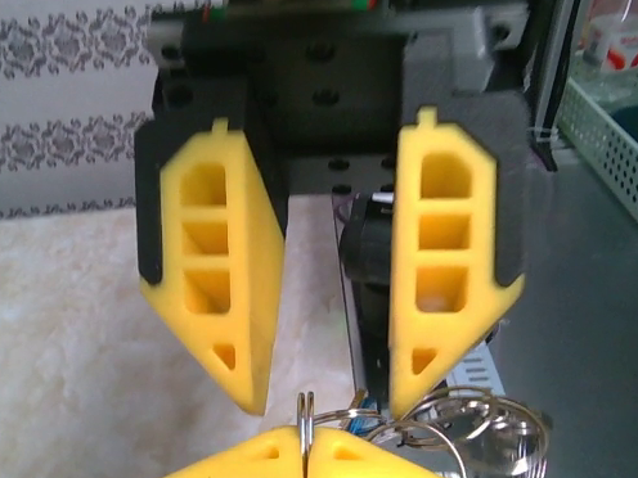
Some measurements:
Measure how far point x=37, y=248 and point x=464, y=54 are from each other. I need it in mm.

673 mm.

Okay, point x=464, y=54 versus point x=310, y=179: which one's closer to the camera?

Point x=464, y=54.

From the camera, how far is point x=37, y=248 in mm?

649 mm.

